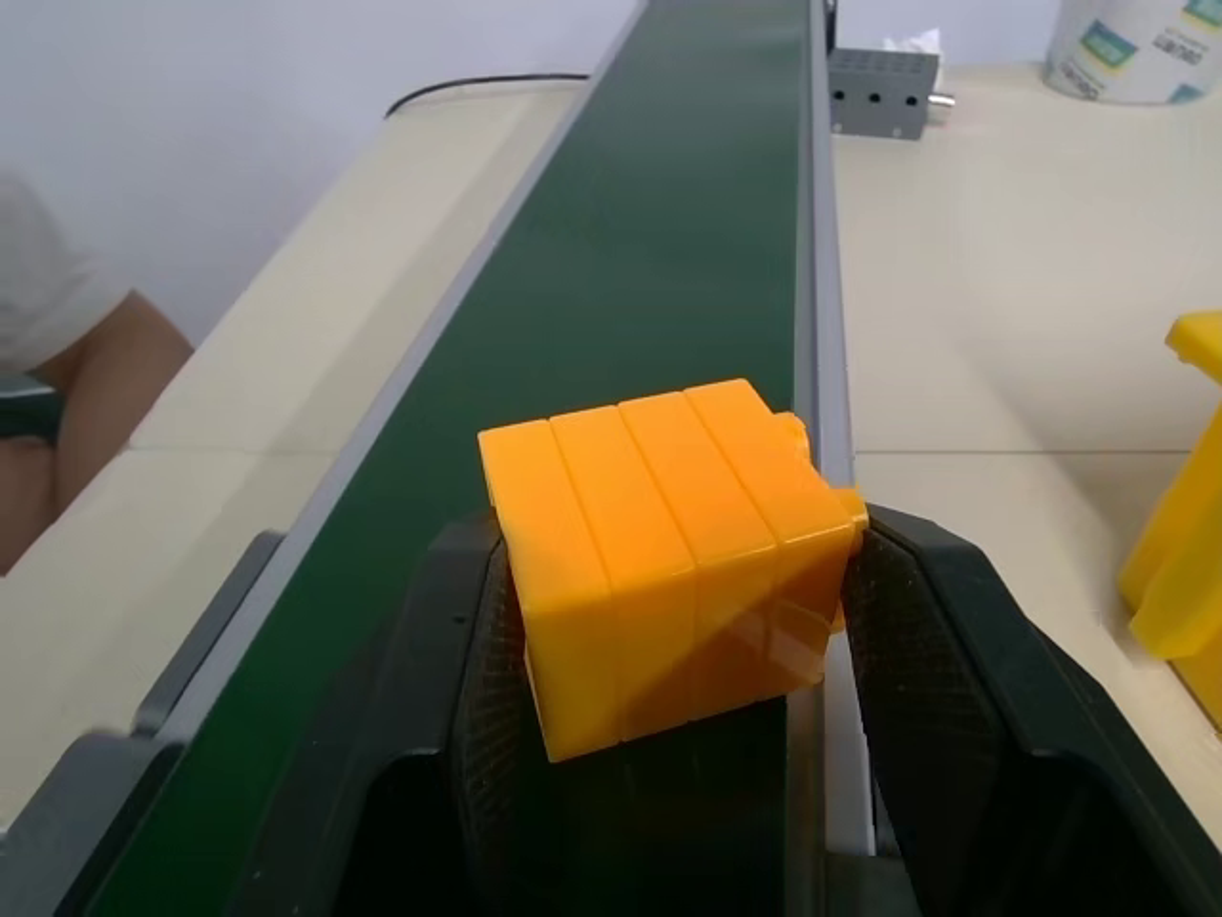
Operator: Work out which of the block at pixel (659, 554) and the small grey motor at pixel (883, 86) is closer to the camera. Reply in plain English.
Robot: The block is closer.
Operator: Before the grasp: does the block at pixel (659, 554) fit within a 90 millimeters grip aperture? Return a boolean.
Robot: True
